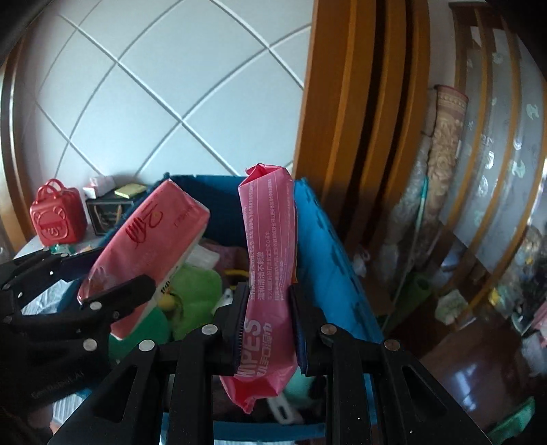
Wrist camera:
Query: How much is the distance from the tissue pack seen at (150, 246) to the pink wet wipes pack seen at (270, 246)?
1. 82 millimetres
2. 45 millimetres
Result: 1.
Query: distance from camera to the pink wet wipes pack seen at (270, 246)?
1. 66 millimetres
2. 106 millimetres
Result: 2.
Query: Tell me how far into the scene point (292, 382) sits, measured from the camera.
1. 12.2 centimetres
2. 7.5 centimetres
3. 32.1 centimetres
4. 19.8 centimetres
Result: 4.
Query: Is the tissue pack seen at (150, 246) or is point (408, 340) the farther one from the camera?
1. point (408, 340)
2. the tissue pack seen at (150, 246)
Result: 1.
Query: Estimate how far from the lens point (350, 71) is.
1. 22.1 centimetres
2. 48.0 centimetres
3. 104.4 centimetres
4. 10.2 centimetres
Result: 2.
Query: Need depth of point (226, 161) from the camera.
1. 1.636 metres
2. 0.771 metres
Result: 2.
